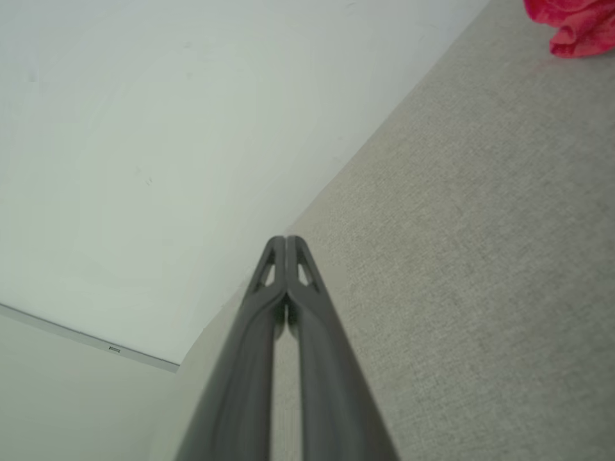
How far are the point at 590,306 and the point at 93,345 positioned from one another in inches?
50.44

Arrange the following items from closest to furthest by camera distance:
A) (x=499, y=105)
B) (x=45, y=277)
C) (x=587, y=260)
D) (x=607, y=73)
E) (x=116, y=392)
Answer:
(x=587, y=260) → (x=607, y=73) → (x=499, y=105) → (x=45, y=277) → (x=116, y=392)

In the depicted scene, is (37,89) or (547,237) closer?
(547,237)

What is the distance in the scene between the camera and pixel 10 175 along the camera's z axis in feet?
2.13

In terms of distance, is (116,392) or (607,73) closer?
(607,73)

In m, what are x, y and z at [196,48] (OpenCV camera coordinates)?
(-0.192, -0.314, 0.519)

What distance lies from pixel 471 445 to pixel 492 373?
36 mm

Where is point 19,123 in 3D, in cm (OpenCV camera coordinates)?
(-59.9, -22.3, 58.5)

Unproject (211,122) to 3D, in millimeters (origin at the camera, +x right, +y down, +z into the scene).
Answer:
(-186, -210, 590)

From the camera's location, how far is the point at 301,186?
26.50 inches

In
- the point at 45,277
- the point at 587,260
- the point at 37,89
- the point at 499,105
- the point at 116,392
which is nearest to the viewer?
the point at 587,260

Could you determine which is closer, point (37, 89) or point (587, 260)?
point (587, 260)

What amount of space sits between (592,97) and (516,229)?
0.284 feet

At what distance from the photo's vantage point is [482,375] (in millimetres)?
163

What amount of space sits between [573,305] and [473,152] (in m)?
0.13

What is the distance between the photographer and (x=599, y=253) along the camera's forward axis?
0.15 m

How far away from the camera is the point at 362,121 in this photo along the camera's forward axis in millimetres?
597

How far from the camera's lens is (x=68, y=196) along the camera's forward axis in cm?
68.3

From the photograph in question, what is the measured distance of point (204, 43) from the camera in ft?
1.69

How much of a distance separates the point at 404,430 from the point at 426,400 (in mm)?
23

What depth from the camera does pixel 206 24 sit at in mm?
499

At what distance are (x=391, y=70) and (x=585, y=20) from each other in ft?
1.32

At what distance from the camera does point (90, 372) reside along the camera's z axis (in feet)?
3.19
